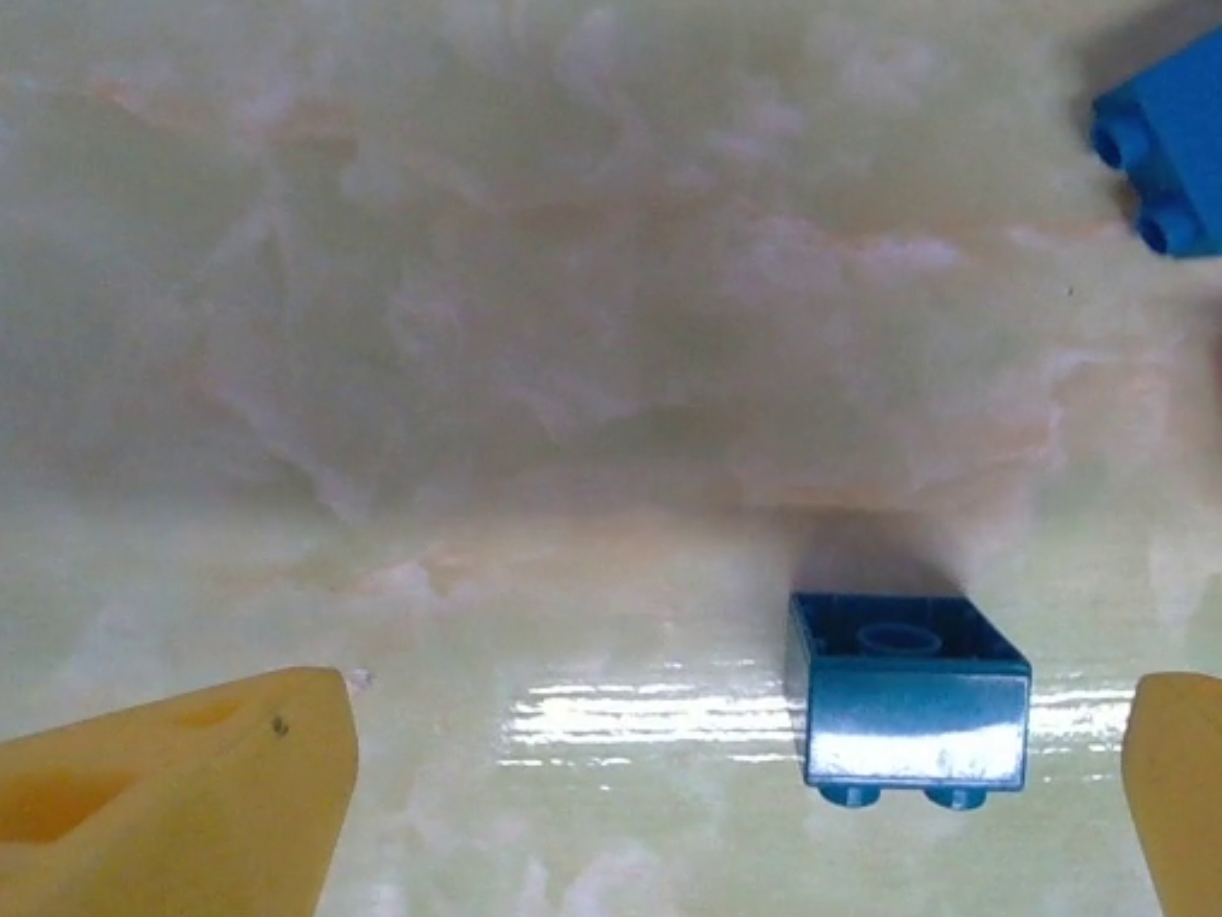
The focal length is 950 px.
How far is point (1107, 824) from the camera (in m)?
0.168
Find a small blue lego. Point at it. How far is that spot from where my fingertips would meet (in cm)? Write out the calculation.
Where the fingertips would meet: pixel (737, 661), depth: about 9.5 cm
Small blue lego: pixel (912, 699), depth: about 13.3 cm
Forward = object depth - fingertip depth = 13.3 - 9.5 = 3.8 cm
Right of the fingertips: about 2.5 cm
Down from the fingertips: about 1.7 cm
Total distance = sqrt(forward^2 + right^2 + down^2) = sqrt(3.8^2 + 2.5^2 + 1.7^2) = 4.9 cm
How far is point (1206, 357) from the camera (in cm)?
16.4
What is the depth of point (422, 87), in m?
0.157
